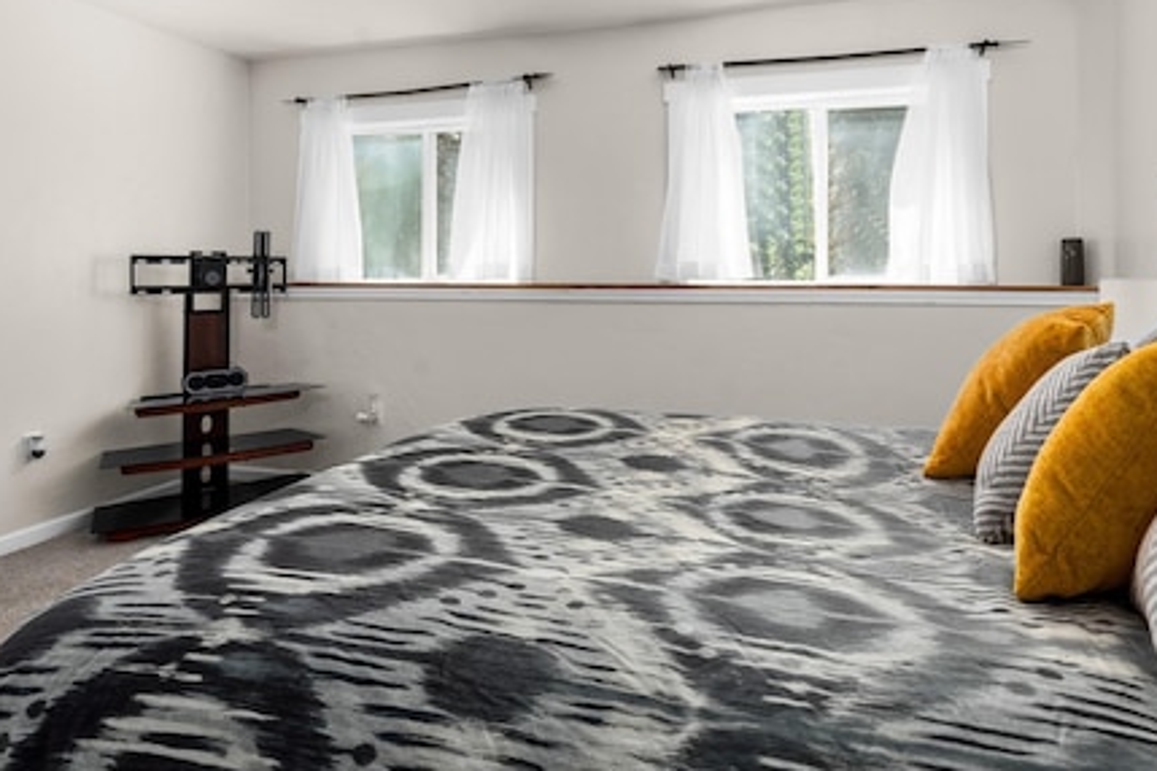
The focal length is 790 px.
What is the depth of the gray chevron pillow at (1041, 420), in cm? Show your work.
Opposite edges: (1111, 342), (987, 544)
Real size ≈ 41.0 cm
Apparent size = √((1111 − 987)² + (544 − 342)²) = 237 px
Distance from the camera = focal length × real size / apparent size = 790 × 41.0 / 237 = 136.7 cm
